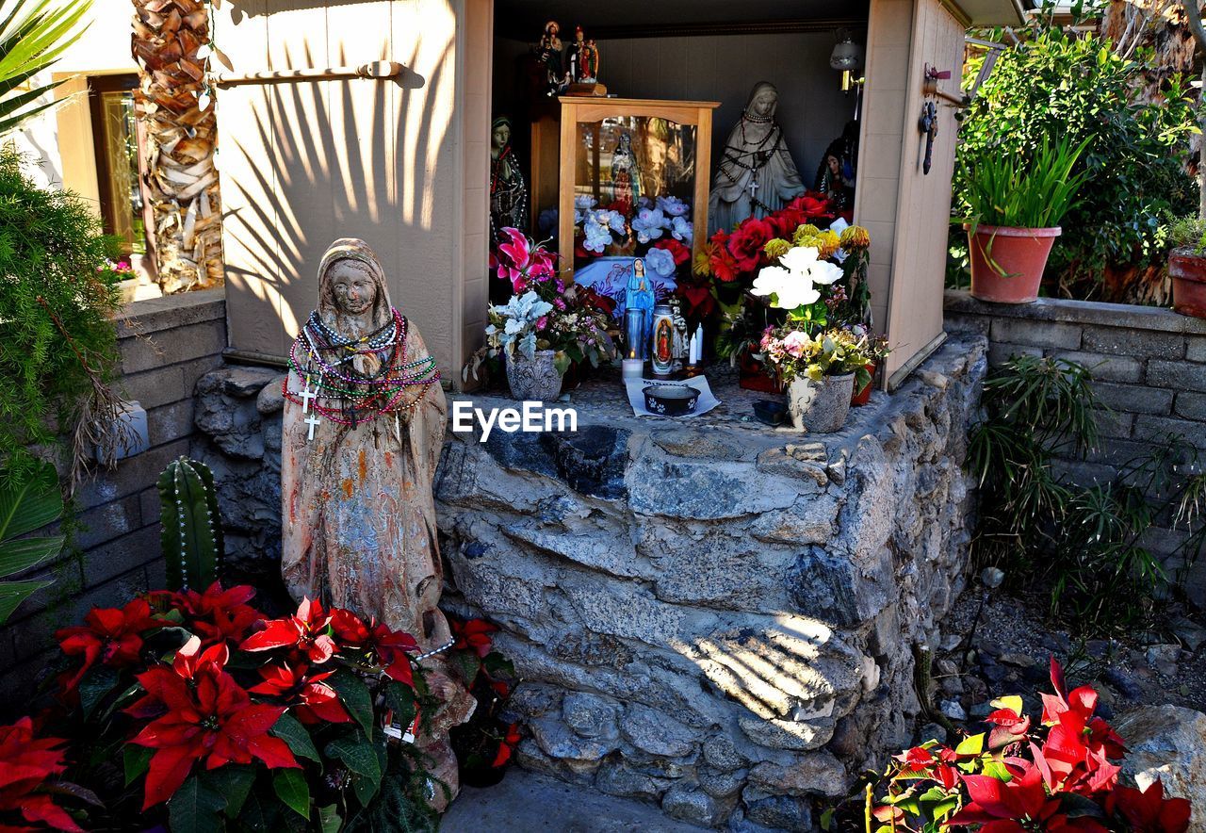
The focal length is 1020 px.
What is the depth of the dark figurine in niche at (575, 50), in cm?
447.3
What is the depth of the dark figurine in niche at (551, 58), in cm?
462.5
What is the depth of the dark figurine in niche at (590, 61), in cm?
443.4
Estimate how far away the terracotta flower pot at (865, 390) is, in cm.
395.7
